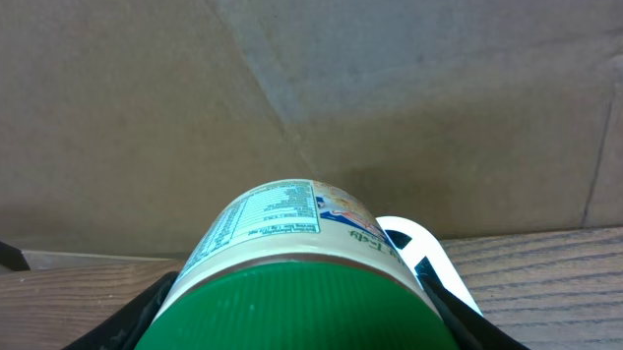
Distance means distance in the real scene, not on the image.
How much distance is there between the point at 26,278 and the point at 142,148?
379 millimetres

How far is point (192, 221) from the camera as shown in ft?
0.90

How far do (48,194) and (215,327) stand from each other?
33.1 cm

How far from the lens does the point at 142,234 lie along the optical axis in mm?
312

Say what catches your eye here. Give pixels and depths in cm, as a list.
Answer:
- jar [289, 263]: 6.1 cm

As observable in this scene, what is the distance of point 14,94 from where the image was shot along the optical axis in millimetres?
194

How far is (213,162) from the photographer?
208 mm

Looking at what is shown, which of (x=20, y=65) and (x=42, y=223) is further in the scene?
(x=42, y=223)

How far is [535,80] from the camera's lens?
0.13m

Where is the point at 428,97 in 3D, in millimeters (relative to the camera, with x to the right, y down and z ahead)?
(53, -35, 145)

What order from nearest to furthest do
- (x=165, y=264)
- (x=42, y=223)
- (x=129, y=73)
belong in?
1. (x=129, y=73)
2. (x=165, y=264)
3. (x=42, y=223)

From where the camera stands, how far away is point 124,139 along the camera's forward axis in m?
0.21

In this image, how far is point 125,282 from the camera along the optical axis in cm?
32.9

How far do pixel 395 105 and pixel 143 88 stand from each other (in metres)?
0.13

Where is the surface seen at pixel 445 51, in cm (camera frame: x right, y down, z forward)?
(5.4, -5.0, 12.8)

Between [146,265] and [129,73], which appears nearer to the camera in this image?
[129,73]

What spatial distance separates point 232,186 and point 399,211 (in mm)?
115

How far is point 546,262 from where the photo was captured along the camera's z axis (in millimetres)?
185
